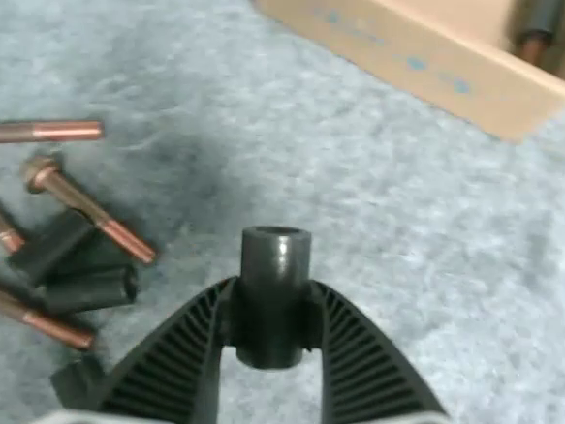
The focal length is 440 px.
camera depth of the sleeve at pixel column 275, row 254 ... 11.1 centimeters.
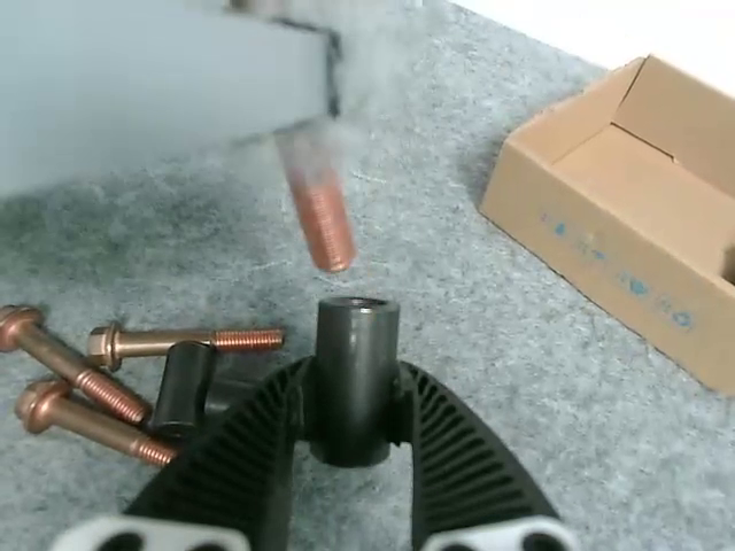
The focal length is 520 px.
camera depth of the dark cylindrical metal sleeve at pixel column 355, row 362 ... 11.3 centimeters.
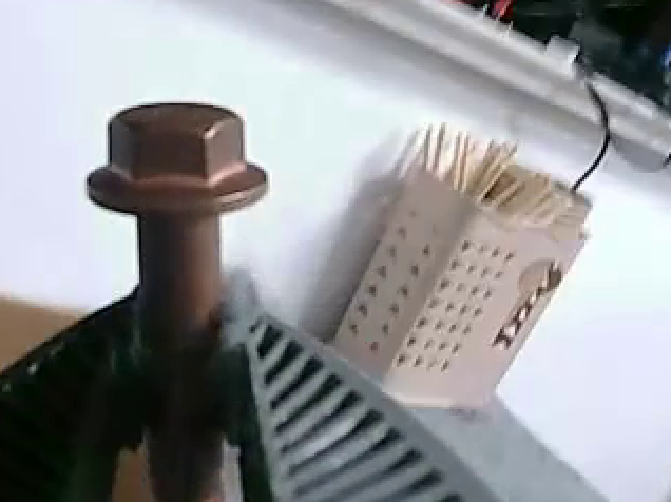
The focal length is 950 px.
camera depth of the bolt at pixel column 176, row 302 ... 11.4 centimeters.
